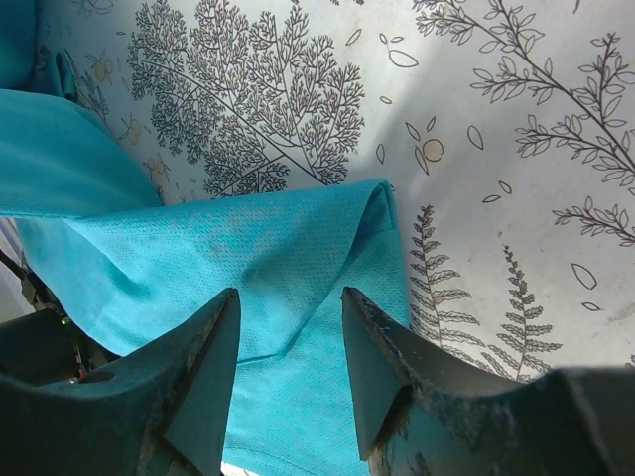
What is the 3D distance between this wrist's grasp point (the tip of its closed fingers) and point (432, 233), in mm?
54

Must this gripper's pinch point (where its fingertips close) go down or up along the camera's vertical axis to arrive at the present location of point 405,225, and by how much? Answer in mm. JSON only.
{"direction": "up", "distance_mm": 25}

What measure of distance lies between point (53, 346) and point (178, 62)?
242mm

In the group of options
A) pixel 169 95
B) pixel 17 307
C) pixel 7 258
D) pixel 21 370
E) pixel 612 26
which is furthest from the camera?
pixel 17 307

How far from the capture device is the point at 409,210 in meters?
0.15

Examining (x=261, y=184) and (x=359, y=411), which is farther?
(x=261, y=184)

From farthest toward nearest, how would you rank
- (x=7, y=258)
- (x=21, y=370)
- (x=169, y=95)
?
1. (x=7, y=258)
2. (x=21, y=370)
3. (x=169, y=95)

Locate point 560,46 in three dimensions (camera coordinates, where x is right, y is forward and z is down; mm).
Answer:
(65, 119, -52)

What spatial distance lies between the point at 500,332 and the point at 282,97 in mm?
121

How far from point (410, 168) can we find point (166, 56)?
144 mm

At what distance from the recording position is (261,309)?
6.50 inches

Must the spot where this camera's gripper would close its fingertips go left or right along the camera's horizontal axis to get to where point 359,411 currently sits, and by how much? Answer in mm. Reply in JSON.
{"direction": "right", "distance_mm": 21}

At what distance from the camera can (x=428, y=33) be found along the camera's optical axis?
0.14m

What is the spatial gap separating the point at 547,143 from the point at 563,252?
3.2cm

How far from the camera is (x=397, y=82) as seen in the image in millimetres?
147

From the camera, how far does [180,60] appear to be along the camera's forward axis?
210mm

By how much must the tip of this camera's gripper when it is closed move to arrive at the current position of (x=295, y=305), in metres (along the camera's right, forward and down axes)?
(0.001, 0.009, 0.005)

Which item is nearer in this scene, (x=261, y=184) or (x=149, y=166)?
(x=261, y=184)

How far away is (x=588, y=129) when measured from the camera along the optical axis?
119 mm

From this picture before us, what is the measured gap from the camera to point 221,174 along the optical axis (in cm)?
20.9

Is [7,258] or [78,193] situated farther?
[7,258]

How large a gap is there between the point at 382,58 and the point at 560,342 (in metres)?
0.11

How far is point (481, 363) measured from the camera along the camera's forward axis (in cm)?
15.1

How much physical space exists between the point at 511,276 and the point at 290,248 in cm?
7.2

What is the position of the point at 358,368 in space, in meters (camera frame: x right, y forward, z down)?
(0.011, 0.115, 0.035)

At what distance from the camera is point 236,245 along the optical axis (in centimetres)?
14.9

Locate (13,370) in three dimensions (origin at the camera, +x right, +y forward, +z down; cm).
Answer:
(-21.9, 29.3, 9.5)
